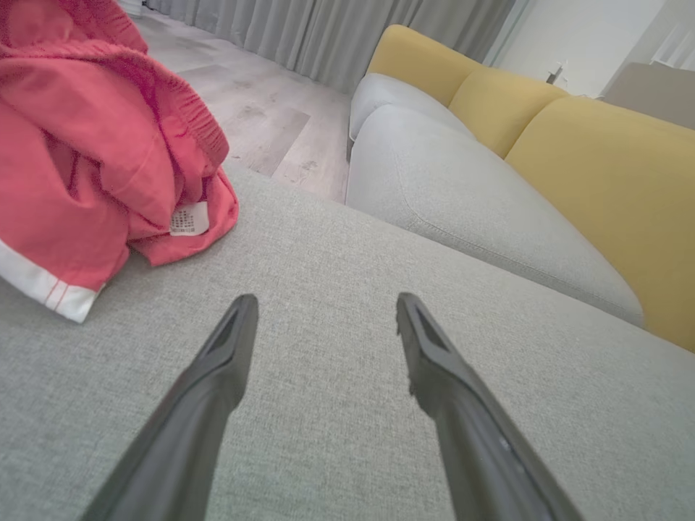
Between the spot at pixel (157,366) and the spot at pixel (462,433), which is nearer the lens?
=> the spot at pixel (462,433)
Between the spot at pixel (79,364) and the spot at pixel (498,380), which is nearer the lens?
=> the spot at pixel (79,364)
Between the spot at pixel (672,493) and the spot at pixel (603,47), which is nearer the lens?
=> the spot at pixel (672,493)
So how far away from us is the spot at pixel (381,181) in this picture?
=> 30.8 in
